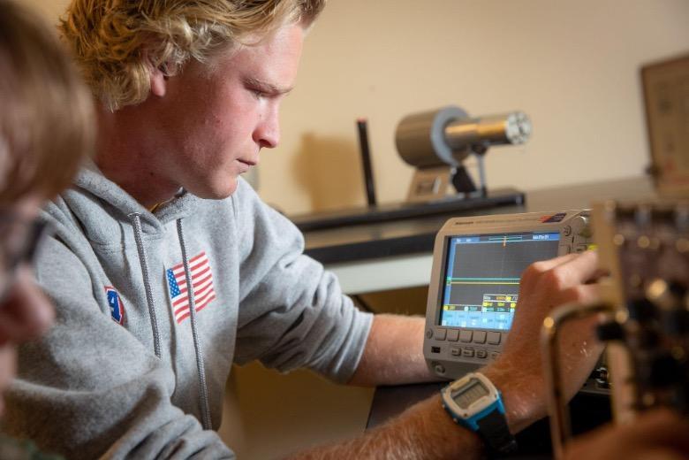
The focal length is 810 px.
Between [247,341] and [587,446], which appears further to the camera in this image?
[247,341]

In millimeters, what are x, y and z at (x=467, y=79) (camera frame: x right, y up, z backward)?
(385, 470, -2523)

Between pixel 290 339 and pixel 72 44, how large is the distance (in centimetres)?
62

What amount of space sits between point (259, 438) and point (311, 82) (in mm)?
1111

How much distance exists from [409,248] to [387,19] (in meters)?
1.13

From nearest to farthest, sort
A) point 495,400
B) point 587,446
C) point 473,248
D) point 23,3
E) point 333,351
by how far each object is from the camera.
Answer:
point 587,446
point 23,3
point 495,400
point 473,248
point 333,351

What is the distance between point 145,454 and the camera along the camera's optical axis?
93cm

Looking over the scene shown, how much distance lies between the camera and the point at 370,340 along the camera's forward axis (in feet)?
4.78

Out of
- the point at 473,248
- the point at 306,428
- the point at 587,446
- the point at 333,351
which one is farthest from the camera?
the point at 306,428

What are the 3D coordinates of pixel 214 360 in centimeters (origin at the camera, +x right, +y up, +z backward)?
(-22, -22, -136)

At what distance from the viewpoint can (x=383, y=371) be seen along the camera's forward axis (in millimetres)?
1375

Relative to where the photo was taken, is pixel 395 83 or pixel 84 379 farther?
pixel 395 83

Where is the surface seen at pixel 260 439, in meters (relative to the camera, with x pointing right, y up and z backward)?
(-0.22, -0.54, -2.09)

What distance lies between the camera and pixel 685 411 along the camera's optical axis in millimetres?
488

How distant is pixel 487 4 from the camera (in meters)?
2.50

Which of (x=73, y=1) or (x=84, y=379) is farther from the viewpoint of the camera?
(x=73, y=1)

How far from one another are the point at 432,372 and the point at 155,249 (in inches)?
18.0

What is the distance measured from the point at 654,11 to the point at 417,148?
922 mm

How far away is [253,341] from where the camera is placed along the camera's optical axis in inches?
59.3

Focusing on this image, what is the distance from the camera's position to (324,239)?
1836 millimetres

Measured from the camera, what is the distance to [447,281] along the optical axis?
116 cm

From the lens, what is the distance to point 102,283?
1.11 m

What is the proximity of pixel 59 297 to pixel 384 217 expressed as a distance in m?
1.15
